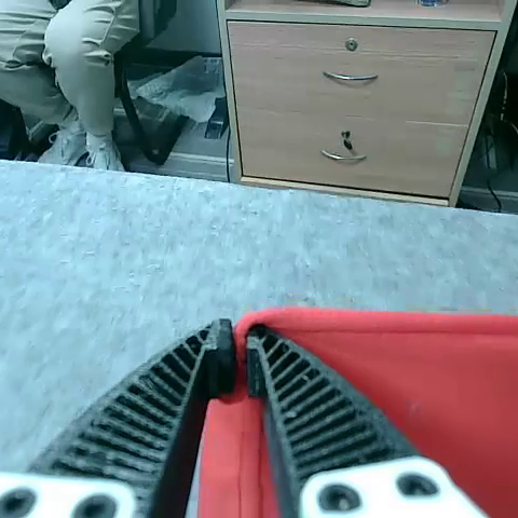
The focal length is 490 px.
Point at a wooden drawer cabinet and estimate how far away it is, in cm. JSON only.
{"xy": [359, 97], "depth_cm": 96.4}
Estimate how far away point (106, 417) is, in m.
0.091
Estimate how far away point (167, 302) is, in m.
0.324
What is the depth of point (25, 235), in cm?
39.6
